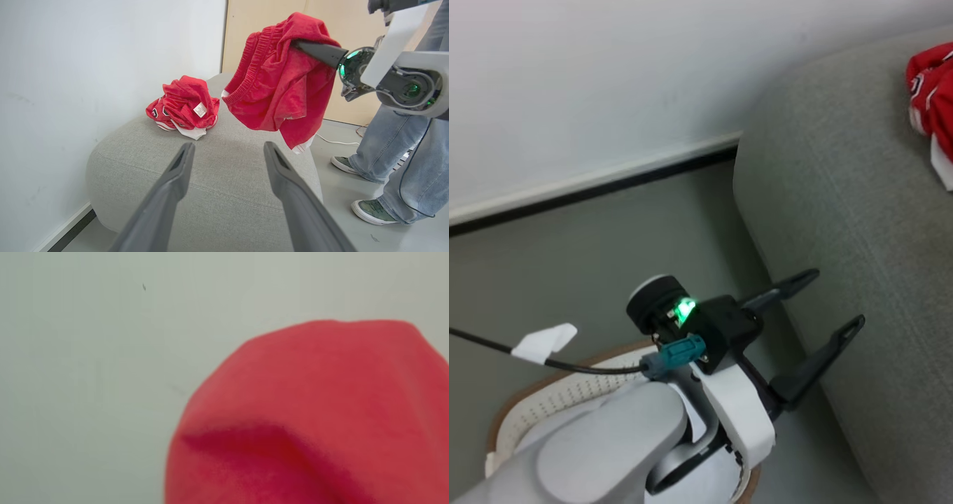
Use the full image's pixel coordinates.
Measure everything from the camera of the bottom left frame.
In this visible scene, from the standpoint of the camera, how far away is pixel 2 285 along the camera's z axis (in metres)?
0.539

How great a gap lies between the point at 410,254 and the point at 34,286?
559mm

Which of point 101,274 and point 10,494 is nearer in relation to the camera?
point 101,274

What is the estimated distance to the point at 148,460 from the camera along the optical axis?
628 millimetres

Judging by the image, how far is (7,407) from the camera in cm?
58.8

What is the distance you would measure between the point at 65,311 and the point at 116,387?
0.126 m

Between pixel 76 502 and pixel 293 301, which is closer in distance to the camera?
pixel 293 301

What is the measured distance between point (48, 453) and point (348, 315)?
54.0 cm

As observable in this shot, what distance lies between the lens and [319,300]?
1.829 ft

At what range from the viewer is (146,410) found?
0.600 metres

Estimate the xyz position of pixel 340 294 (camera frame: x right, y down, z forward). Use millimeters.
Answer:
(185, -136, 555)

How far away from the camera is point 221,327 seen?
567mm

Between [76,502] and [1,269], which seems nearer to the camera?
[1,269]

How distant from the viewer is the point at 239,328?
0.567m

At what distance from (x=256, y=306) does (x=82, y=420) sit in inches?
13.03

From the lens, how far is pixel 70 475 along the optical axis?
2.061 ft

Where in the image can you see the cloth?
(328, 469)

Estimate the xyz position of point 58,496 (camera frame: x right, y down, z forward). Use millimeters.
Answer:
(-283, 206, 638)
